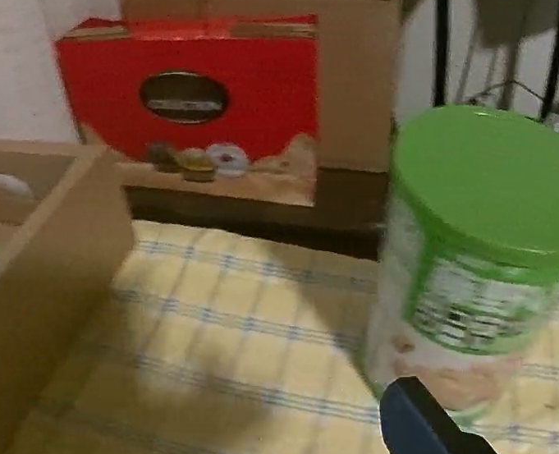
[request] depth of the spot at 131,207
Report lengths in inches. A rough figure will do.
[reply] About 27 in.
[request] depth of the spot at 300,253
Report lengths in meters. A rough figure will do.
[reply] About 0.36 m.
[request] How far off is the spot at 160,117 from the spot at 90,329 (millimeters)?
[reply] About 368 mm.
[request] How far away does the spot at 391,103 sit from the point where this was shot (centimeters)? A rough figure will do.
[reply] About 65 cm.
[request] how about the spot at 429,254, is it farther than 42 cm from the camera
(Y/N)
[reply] N.
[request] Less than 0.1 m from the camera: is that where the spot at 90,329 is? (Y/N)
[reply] N.
